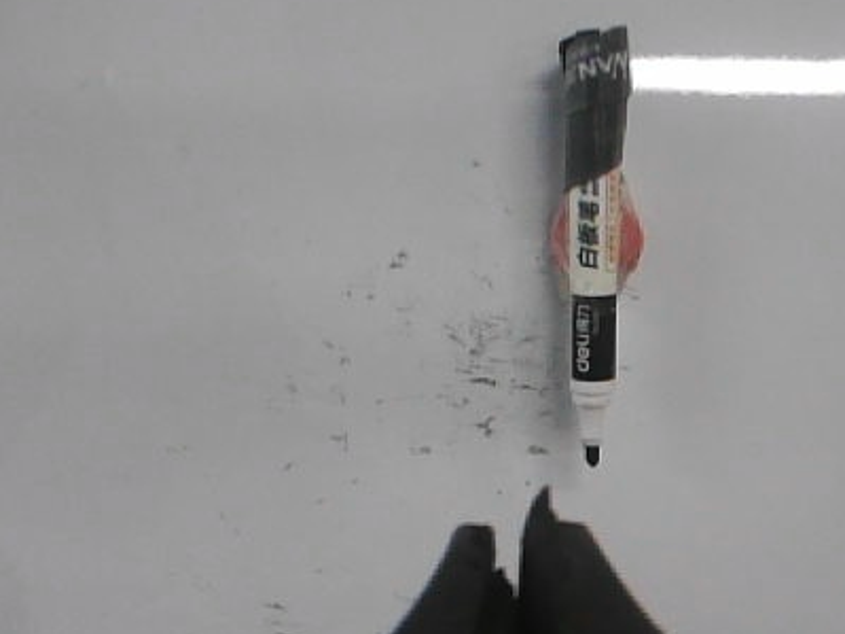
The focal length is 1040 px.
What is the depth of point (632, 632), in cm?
9.5
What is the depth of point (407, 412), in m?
0.357
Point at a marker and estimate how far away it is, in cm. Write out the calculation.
Location: (594, 58)
Endpoints: (598, 30), (598, 463)
Size in the image = 463 − 30 = 433 px
Physical size ≈ 13.3 cm
Distance from the camera = focal length × physical size / size in the image = 1040 × 13.3 / 433 = 31.9 cm
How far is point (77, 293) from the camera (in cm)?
34.8
